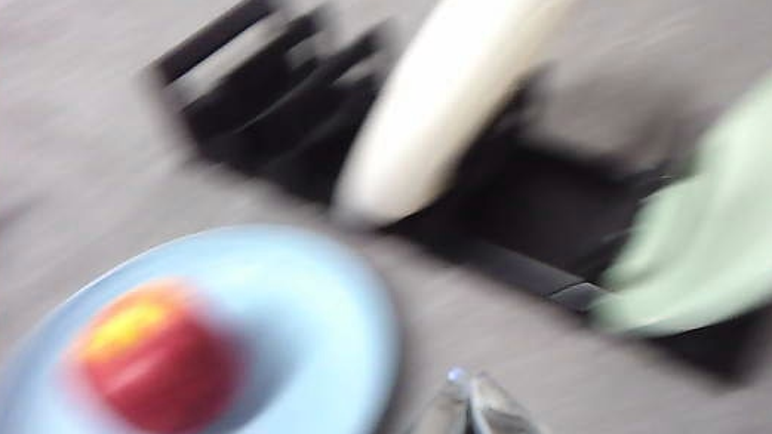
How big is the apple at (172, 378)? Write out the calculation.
Real span ≈ 7.3 cm
Opposite edges: (110, 303), (209, 423)
Span in pixels = √((209 − 110)² + (423 − 303)²) = 156 px
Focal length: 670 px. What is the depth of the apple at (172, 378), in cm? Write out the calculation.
Distance from the camera = focal length × real span / span in pixels = 670 × 7.3 / 156 = 31.4 cm
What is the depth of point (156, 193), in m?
0.466
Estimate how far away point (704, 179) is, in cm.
40.0
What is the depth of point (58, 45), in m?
0.600
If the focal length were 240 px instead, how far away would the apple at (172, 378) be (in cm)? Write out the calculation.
Distance from the camera = focal length × real span / span in pixels = 240 × 7.3 / 156 = 11.2 cm
